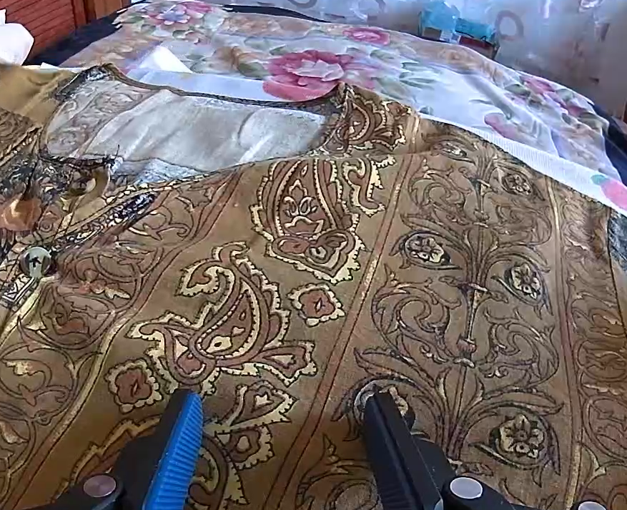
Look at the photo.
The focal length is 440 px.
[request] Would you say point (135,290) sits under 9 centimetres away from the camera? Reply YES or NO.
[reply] NO
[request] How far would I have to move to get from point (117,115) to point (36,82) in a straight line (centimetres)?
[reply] 10.1 centimetres or so.
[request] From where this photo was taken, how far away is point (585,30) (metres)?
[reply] Point (585,30) sits about 1.407 metres away.
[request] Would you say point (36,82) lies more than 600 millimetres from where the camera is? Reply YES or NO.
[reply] NO
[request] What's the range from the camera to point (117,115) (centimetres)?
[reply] Somewhere near 23.5 centimetres.
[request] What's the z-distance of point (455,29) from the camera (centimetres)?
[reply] Point (455,29) sits about 150.3 centimetres away.
